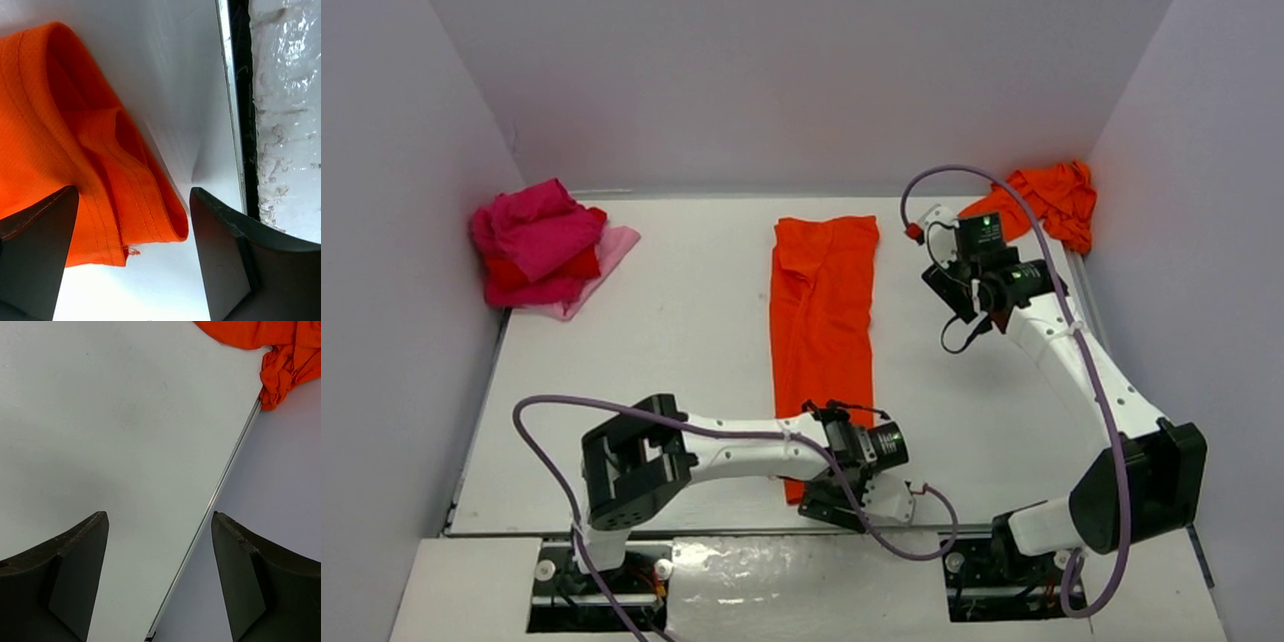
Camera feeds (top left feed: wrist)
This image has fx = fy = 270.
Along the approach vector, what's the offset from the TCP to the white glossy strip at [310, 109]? 0.4 inches
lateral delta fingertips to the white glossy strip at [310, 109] right: 3.1 inches
